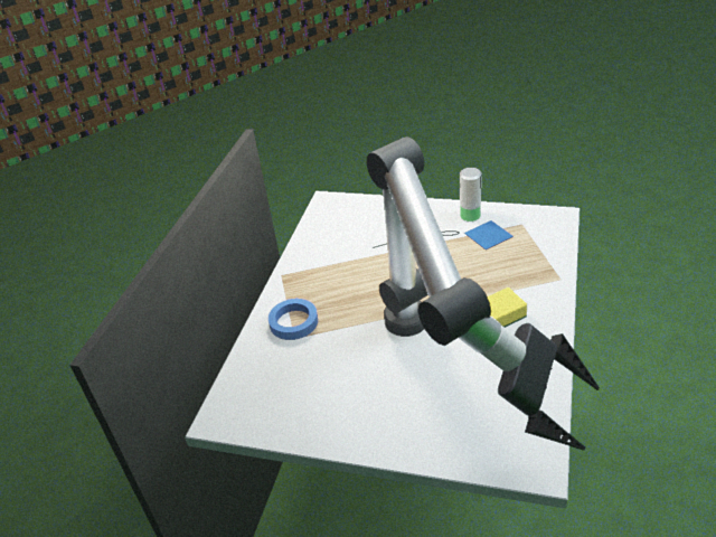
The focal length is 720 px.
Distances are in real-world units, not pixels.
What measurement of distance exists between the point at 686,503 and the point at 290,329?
1.411 m

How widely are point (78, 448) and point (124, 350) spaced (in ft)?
4.316

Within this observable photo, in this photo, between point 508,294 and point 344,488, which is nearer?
point 508,294

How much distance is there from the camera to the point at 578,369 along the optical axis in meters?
1.151

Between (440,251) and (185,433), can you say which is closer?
(440,251)

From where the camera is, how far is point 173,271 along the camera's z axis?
159.2cm

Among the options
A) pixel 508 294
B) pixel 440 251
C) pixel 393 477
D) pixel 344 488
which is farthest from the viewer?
pixel 344 488

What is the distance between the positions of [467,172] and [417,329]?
457 millimetres

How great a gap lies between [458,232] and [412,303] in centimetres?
37.3

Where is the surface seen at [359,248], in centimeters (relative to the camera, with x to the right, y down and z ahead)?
(0.4, -4.9, 177.9)

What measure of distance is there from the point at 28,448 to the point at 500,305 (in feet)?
6.233

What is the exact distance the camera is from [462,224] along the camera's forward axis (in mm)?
1817

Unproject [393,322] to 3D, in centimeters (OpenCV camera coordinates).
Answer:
(7.4, 11.5, 151.2)

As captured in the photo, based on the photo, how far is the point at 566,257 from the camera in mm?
1676

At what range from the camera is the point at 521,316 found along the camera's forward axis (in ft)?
4.999

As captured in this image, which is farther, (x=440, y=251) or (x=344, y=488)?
(x=344, y=488)

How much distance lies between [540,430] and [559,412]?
27.9 centimetres

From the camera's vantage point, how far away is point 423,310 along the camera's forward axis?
103.8 cm

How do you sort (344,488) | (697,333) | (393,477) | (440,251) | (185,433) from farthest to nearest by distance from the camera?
1. (697,333)
2. (344,488)
3. (185,433)
4. (393,477)
5. (440,251)

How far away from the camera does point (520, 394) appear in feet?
3.452

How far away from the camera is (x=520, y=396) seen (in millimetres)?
1053

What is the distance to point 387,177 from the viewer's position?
125.9cm

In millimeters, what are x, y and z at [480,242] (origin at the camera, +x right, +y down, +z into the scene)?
(299, -64, 1747)
